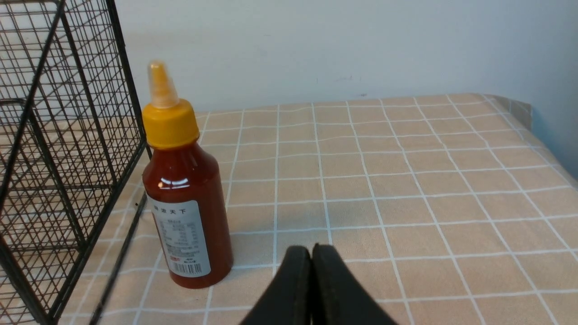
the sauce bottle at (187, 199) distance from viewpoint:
27 centimetres
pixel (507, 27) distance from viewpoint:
55 centimetres
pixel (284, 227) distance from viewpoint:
36 centimetres
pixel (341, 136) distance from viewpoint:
49 centimetres
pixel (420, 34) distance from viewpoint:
55 centimetres
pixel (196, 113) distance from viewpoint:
56 centimetres
